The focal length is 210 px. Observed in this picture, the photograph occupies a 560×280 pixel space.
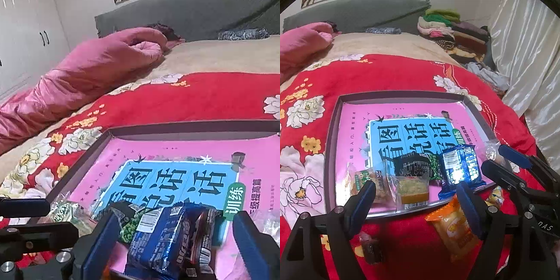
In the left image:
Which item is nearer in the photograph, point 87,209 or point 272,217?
point 272,217

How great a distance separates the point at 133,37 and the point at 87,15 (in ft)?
5.719

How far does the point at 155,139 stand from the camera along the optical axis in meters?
0.343

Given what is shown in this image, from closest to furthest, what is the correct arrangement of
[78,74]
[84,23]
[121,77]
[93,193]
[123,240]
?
[123,240] → [93,193] → [78,74] → [121,77] → [84,23]

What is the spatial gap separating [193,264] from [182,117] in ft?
0.987

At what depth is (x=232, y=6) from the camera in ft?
4.903

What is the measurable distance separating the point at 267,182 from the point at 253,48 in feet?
3.385

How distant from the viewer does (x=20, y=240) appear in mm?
98

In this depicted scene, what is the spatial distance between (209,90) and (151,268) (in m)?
0.435

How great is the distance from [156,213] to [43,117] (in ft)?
2.300

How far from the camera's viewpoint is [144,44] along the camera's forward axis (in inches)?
45.52

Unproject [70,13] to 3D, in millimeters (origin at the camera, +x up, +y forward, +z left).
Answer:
(1798, 2446, 1055)

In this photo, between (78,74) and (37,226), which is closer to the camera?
(37,226)

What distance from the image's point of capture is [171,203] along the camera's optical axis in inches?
8.59

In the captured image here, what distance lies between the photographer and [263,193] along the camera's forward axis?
178 millimetres

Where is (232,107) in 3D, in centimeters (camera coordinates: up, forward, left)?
(6.5, 36.7, -17.5)

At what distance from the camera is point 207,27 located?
1.689 metres

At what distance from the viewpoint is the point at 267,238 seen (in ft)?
0.240

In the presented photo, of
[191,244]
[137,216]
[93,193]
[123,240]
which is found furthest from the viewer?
[93,193]

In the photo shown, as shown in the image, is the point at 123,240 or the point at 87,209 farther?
the point at 87,209

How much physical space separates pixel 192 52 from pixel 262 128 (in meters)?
1.039

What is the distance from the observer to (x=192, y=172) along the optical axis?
0.246 metres

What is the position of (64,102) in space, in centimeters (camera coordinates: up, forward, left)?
(14.6, 75.6, 29.2)
